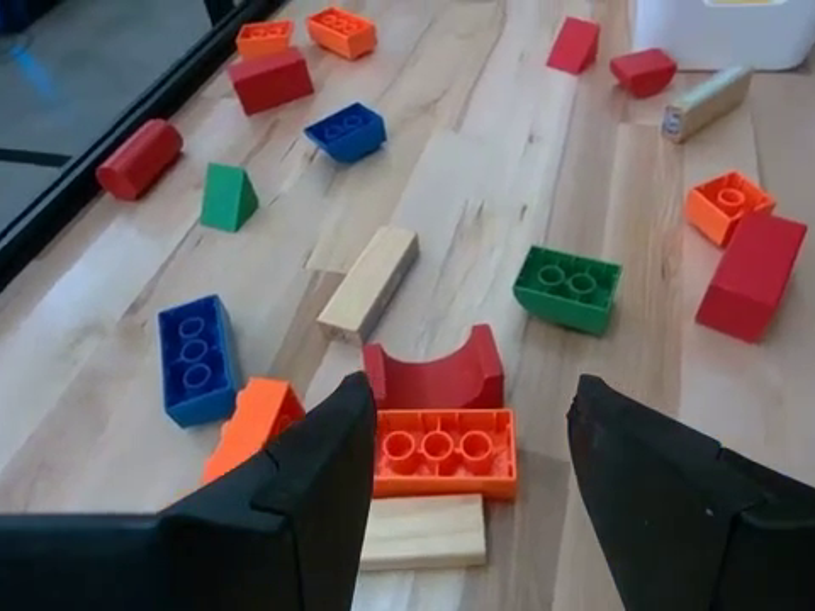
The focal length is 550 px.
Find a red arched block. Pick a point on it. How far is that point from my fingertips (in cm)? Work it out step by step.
Where the fingertips would meet: at (470, 407), depth ≈ 11.0 cm
Red arched block: at (133, 168), depth ≈ 38.0 cm
Forward = object depth − fingertip depth = 38.0 − 11.0 = 27.0 cm
Right of the fingertips ≈ -20.9 cm
Down from the fingertips ≈ -11.8 cm
Total distance = √(forward² + right² + down²) = √(27.0² + (-20.9)² + (-11.8)²) = 36.1 cm
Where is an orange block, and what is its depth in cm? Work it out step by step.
Position in the image: (729, 196)
Opposite edges: (696, 226), (753, 184)
Span in the image = √((753 − 696)² + (226 − 184)²) = 71 px
Actual span ≈ 3.7 cm
Distance = focal length × actual span / span in the image = 550 × 3.7 / 71 = 28.7 cm
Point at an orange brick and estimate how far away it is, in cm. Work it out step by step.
Position in the image: (262, 36)
Opposite edges: (236, 42), (292, 34)
Span in the image = √((292 − 236)² + (42 − 34)²) = 57 px
Actual span ≈ 4.9 cm
Distance = focal length × actual span / span in the image = 550 × 4.9 / 57 = 47.3 cm
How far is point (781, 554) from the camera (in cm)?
5.1
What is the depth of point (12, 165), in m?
2.036
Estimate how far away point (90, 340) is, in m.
0.313
